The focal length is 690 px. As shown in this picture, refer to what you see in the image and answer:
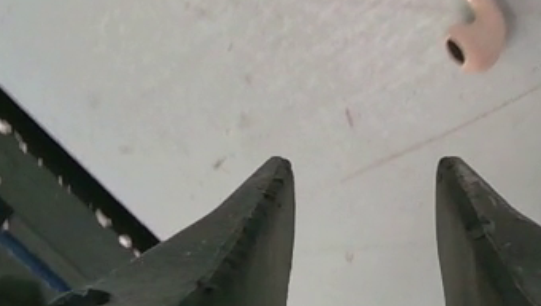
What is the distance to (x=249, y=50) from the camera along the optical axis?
0.218 metres

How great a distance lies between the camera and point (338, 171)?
0.234 meters

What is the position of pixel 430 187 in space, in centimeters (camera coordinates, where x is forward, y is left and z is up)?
(22.3, -5.3, -1.1)

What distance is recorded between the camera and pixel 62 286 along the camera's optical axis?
33.9 centimetres

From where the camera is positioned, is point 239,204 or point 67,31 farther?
point 67,31

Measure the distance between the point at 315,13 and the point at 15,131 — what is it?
0.148 meters

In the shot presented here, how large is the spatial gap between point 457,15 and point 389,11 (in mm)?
20

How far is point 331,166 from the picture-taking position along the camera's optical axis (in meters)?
0.234

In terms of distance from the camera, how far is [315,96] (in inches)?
8.62

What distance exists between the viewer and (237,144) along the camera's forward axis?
245 millimetres

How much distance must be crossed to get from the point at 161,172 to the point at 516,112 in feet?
0.452

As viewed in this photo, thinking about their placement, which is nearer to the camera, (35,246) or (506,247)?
(506,247)

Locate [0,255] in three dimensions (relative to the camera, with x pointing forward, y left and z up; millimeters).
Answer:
(339, 122, -46)

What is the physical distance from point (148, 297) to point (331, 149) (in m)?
0.153

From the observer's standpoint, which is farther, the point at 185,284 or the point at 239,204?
the point at 239,204

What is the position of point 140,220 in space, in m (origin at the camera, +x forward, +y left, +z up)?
(0.293, 0.051, -0.027)

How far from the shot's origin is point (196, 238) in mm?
103

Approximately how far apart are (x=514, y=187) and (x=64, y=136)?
0.564 ft

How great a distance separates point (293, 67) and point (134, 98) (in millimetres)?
66

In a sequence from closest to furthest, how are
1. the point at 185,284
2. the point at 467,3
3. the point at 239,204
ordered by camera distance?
the point at 185,284 < the point at 239,204 < the point at 467,3

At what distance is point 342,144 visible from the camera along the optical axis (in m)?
0.226

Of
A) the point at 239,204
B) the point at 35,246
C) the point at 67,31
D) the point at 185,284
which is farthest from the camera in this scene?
the point at 35,246

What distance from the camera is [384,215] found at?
0.238m
